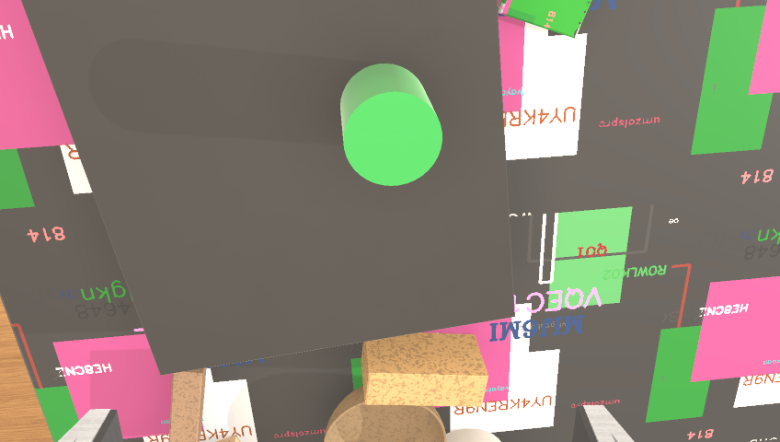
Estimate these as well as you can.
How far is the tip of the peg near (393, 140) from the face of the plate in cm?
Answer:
3.9 cm
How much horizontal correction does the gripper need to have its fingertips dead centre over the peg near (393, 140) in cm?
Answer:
3.6 cm
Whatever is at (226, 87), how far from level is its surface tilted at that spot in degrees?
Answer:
0 degrees
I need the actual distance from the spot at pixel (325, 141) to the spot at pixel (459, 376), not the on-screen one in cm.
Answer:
14.3 cm
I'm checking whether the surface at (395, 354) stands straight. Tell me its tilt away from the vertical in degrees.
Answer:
0 degrees
